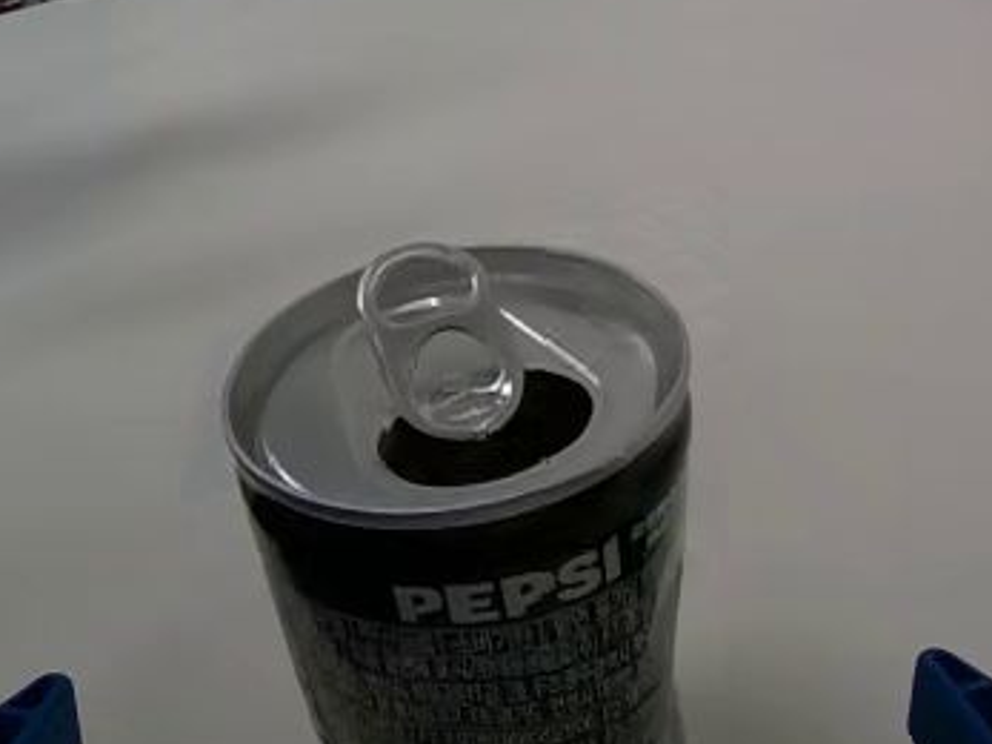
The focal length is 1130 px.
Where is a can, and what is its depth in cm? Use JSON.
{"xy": [487, 656], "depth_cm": 11.2}
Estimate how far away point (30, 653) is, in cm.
24.0
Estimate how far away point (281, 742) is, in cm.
21.1
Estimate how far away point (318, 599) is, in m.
0.115
